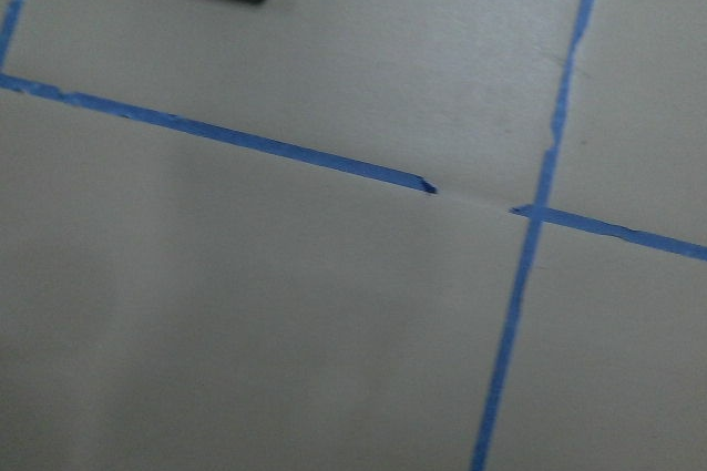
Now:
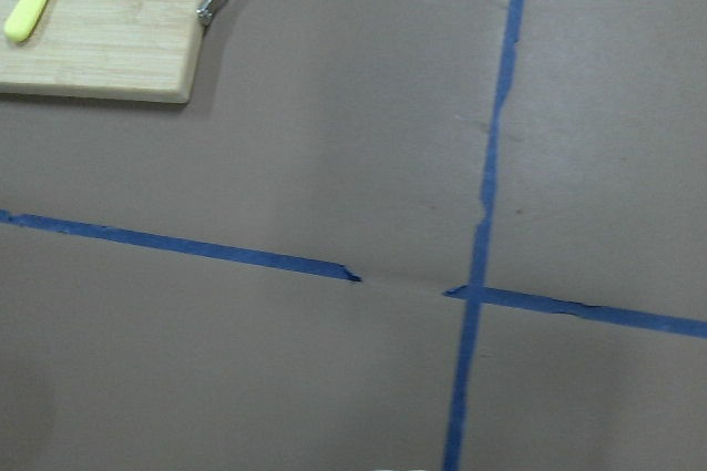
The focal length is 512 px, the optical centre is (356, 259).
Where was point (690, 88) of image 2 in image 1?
[497, 30]
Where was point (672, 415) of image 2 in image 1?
[405, 293]
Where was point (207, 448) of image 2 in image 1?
[8, 252]
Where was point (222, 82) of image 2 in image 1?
out of view
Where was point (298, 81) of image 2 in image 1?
out of view
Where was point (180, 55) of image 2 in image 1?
out of view
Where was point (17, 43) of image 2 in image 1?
out of view
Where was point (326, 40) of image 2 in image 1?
out of view
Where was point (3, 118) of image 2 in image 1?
out of view
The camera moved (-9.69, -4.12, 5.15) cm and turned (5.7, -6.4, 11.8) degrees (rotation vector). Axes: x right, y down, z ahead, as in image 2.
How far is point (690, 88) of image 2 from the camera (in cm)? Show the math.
In image 1: (497, 30)
Lens distortion: small
Without the rotation = (497, 30) rotated by (-5.7, 6.4, -11.8) degrees = (508, 53)
Disparity in x = 508 - 690 = -182 px
Pixels from centre = 508 - 356 = 152 px
Depth = (focal length × move right - pixels from centre × move ahead) / disparity = (512 × (-9.69) - 152 × 5.15) / (-182) = (-4961.28 - 782.8) / (-182) = -5744.08 / (-182) = 31.6 cm
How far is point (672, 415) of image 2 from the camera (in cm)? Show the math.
In image 1: (405, 293)
Lens distortion: small
Without the rotation = (405, 293) rotated by (-5.7, 6.4, -11.8) degrees = (476, 328)
Disparity in x = 476 - 672 = -196 px
Pixels from centre = 476 - 356 = 120 px
Depth = (focal length × move right - pixels from centre × move ahead) / disparity = (512 × (-9.69) - 120 × 5.15) / (-196) = (-4961.28 - 618) / (-196) = -5579.28 / (-196) = 28.5 cm
